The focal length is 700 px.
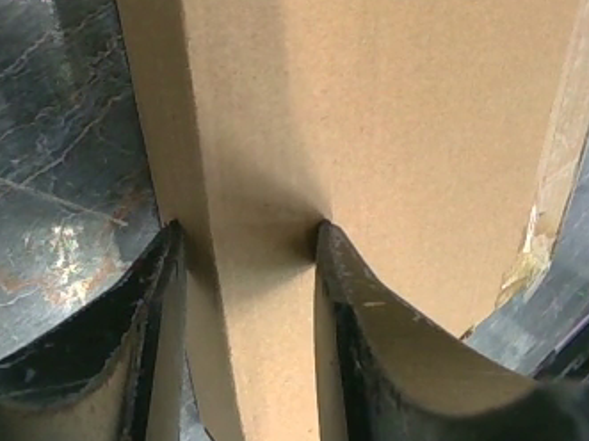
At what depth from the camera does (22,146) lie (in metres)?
0.123

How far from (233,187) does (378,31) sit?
3.8cm

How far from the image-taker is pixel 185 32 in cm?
9.9

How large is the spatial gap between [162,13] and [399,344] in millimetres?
58

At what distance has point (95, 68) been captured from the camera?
12.4cm

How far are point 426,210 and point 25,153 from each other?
0.095m

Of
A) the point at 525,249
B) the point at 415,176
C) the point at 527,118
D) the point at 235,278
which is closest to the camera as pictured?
the point at 235,278

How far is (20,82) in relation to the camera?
0.116 metres

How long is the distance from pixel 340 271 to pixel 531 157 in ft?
0.337

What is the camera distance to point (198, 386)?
185 millimetres

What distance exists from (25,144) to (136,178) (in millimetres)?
28

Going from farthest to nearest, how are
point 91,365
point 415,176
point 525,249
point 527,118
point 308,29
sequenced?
point 525,249, point 527,118, point 415,176, point 308,29, point 91,365

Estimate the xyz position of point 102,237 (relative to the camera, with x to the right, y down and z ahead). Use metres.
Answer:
(-0.041, 0.004, 0.149)

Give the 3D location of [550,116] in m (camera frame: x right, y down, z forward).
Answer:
(0.070, -0.028, 0.191)

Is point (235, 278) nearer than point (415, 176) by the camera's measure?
Yes

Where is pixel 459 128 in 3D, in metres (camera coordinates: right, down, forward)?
(0.038, -0.021, 0.162)

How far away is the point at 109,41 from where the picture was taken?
12.3 cm

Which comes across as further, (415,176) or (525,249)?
(525,249)

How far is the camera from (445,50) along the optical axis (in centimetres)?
14.1

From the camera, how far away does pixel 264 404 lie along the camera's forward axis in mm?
172

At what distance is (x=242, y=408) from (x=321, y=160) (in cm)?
6.7

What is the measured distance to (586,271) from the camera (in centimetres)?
44.9

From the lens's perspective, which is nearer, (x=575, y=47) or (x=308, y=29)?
(x=308, y=29)
